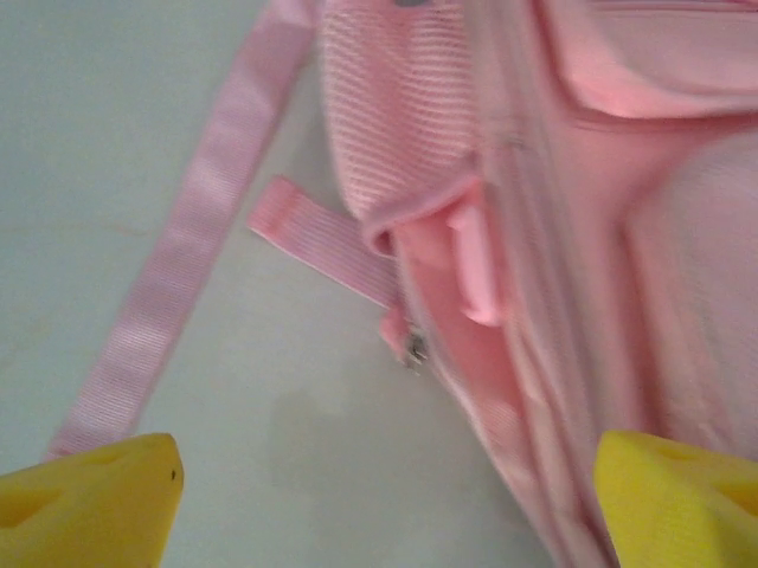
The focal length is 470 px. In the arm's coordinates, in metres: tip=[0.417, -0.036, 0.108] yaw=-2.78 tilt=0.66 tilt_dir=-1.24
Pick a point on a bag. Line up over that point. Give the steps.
Bag: at (546, 159)
Spot straight below the gripper: (382, 420)
Error right in the picture ≈ 0.048 m
Error up in the picture ≈ 0.078 m
Picture right, in the arm's axes = (cos(yaw), sin(yaw)) = (cos(-2.78), sin(-2.78)) = (-0.935, -0.354)
Picture up, in the arm's axes = (-sin(yaw), cos(yaw)) = (0.354, -0.935)
Move = error right × picture right + error up × picture up = 0.048 × (-0.935, -0.354) + 0.078 × (0.354, -0.935) = (-0.017, -0.090) m
New position = tip + move = (0.417, -0.036) + (-0.017, -0.090) = (0.400, -0.126) m
Length of the move = √((-0.017)² + (-0.090)²) = 0.092 m
Lined up before the move (within 0.02 m)? 0.092 ≥ 0.02, so no
